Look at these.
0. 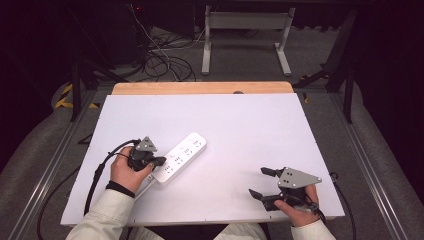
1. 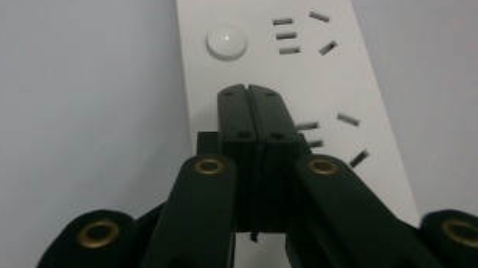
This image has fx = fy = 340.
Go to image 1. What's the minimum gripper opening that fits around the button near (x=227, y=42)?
1.5 centimeters
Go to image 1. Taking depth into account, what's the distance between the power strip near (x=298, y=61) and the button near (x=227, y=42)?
2.7 centimeters
